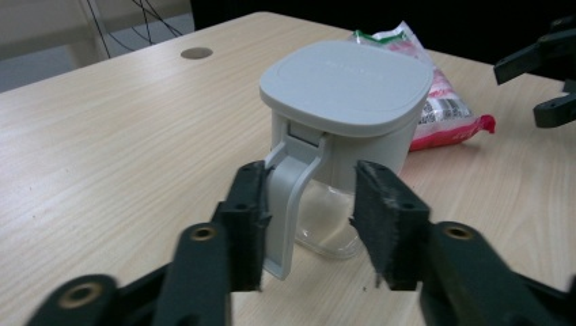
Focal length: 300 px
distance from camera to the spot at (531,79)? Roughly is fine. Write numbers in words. four hundred twenty millimetres
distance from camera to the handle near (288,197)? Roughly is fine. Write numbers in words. one hundred twenty-seven millimetres
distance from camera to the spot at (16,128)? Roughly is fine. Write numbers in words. three hundred three millimetres
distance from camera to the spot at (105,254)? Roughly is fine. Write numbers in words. one hundred ninety-seven millimetres
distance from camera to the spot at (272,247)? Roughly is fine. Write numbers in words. one hundred fifty-one millimetres
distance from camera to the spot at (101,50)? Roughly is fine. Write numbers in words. one thousand four hundred forty-nine millimetres
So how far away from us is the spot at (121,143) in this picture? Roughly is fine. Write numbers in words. two hundred eighty-eight millimetres
